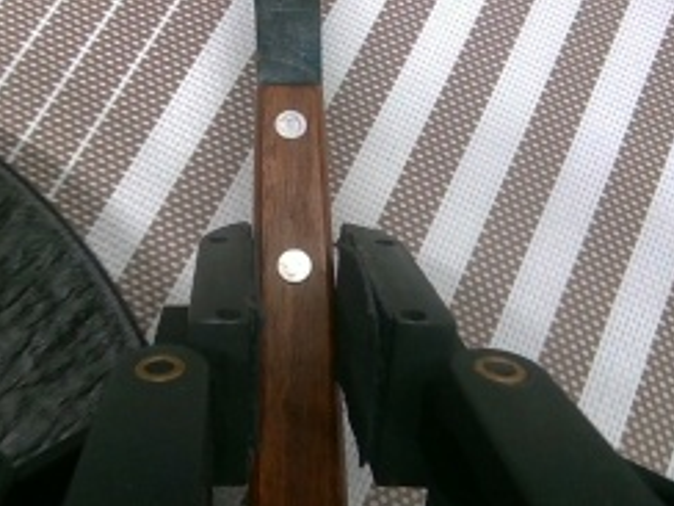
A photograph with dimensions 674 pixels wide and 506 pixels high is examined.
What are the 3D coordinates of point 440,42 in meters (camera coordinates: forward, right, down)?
(0.155, 0.025, -0.052)

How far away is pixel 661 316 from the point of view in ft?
0.50

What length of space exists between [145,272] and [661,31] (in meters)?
0.14

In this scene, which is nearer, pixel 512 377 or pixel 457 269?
pixel 512 377

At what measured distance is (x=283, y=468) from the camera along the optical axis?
87 mm

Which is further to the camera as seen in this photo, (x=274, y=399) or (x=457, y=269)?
(x=457, y=269)

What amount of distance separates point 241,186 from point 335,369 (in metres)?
0.06

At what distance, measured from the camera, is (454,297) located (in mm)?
142

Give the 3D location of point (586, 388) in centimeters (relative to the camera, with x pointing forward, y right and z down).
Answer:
(14.3, 5.5, 3.1)

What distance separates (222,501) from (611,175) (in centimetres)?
12.0

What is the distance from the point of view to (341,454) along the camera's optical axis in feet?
0.29

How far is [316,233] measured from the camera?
102mm

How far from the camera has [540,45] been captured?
0.16 metres

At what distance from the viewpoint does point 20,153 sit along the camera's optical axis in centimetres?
12.8

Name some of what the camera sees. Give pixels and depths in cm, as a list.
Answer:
- striped placemat [559, 139]: 15.7 cm
- wooden handle [291, 139]: 10.8 cm

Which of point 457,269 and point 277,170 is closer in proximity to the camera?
point 277,170

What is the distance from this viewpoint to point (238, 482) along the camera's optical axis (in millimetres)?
80

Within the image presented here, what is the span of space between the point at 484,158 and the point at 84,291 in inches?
3.87
